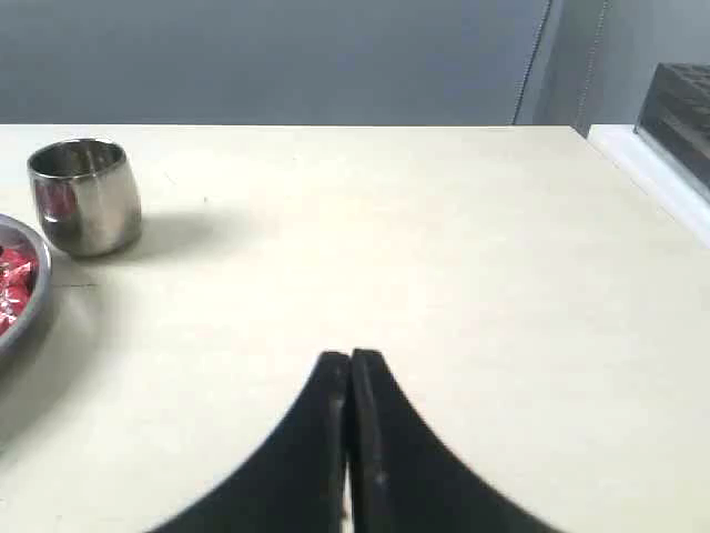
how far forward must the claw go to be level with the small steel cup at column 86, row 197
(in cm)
around 29 centimetres
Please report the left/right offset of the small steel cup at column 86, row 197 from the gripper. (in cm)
19 centimetres left
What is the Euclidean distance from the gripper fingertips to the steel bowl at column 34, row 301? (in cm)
around 28 centimetres
